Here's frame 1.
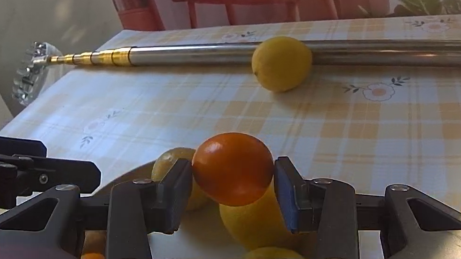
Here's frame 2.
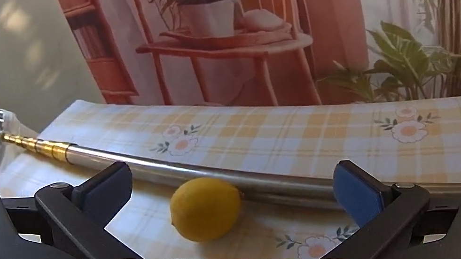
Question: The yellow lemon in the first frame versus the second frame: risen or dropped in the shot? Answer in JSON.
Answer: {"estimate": "risen"}

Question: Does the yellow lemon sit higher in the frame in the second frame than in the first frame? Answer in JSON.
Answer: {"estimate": "no"}

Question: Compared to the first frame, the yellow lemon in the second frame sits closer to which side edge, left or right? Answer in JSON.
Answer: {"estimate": "left"}

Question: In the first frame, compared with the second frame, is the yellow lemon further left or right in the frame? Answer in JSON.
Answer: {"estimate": "right"}

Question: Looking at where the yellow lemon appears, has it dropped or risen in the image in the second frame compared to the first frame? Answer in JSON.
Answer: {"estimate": "dropped"}

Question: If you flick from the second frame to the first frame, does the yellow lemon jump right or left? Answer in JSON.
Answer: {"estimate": "right"}

